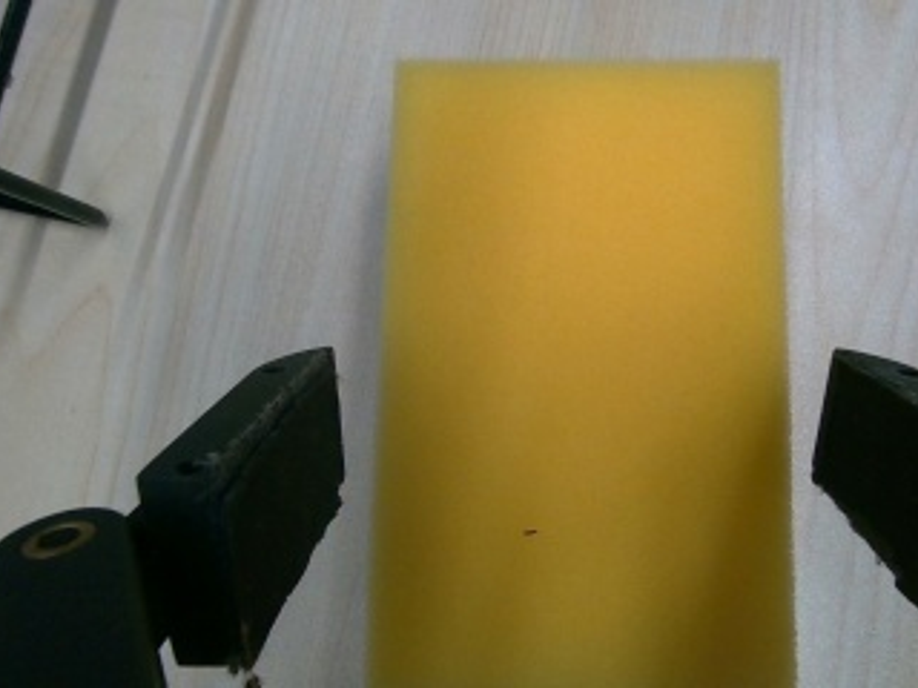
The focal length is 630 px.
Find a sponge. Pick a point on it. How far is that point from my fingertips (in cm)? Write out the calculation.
Where the fingertips would meet: at (578, 385), depth ≈ 11.4 cm
Sponge: at (583, 374), depth ≈ 10.3 cm
Ahead = object depth - fingertip depth = 10.3 - 11.4 = -1.1 cm
Right of the fingertips ≈ 0.0 cm
Down from the fingertips ≈ -0.3 cm
Distance = √(ahead² + right² + down²) = √((-1.1)² + 0.0² + (-0.3)²) = 1.1 cm
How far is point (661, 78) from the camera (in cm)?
10.8
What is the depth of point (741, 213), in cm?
10.5
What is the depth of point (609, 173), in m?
0.107
